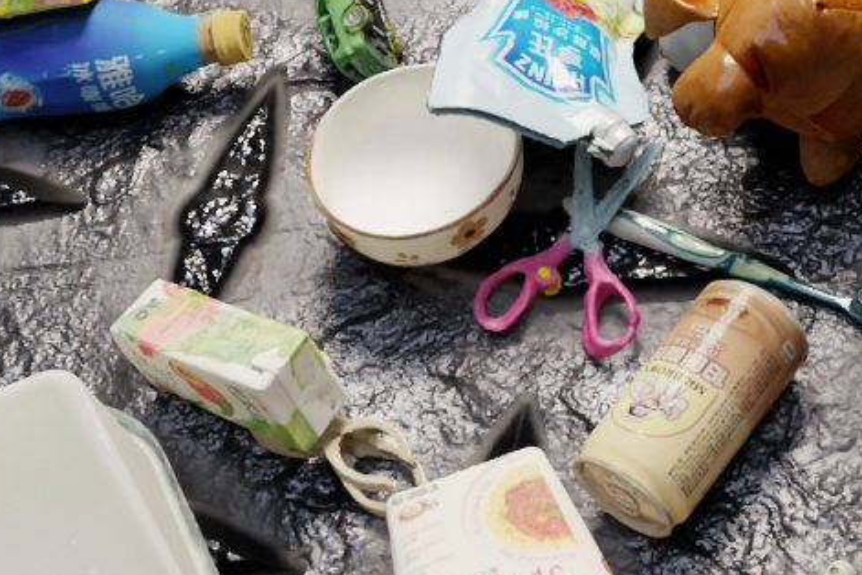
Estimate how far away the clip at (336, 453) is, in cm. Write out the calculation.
Opposite edges: (253, 432), (383, 515)
Real size across the view ≈ 7.7 cm
Apparent size = √((383 − 253)² + (515 − 432)²) = 154 px
Focal length ≈ 1680 px
Distance from the camera = focal length × real size / apparent size = 1680 × 7.7 / 154 = 84.0 cm
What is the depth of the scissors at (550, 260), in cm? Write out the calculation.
Opposite edges: (642, 148), (614, 354)
Real size across the view ≈ 10.6 cm
Apparent size = √((642 − 614)² + (354 − 148)²) = 208 px
Distance from the camera = focal length × real size / apparent size = 1680 × 10.6 / 208 = 85.6 cm
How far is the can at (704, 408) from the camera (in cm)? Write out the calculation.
Opposite edges: (775, 296), (609, 515)
Real size across the view ≈ 12.8 cm
Apparent size = √((775 − 609)² + (515 − 296)²) = 275 px
Distance from the camera = focal length × real size / apparent size = 1680 × 12.8 / 275 = 78.2 cm
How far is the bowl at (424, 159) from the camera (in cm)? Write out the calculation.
Opposite edges: (306, 166), (522, 166)
Real size across the view ≈ 11.4 cm
Apparent size = 522 − 306 = 216 px
Distance from the camera = focal length × real size / apparent size = 1680 × 11.4 / 216 = 88.7 cm
